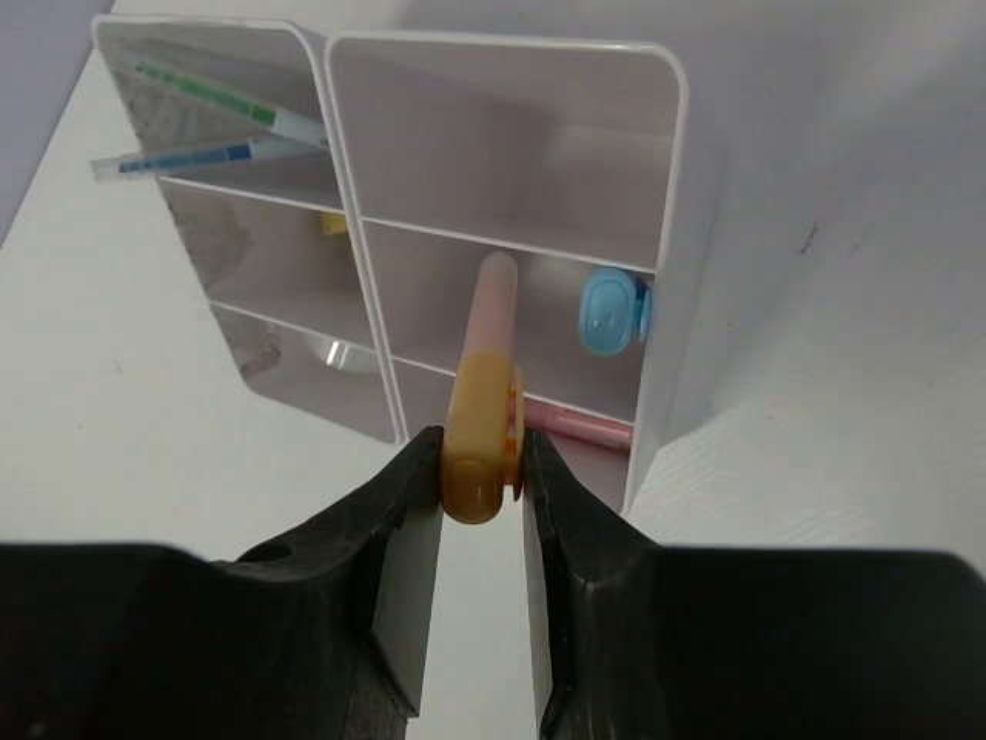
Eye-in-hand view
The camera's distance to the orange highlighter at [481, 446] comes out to 13.1 cm.
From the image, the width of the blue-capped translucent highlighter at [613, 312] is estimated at 1.9 cm.
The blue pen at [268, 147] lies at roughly 23.0 cm from the camera.
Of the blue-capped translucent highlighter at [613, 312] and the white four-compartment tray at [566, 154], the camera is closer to the blue-capped translucent highlighter.
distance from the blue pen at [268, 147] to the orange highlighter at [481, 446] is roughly 16.6 cm
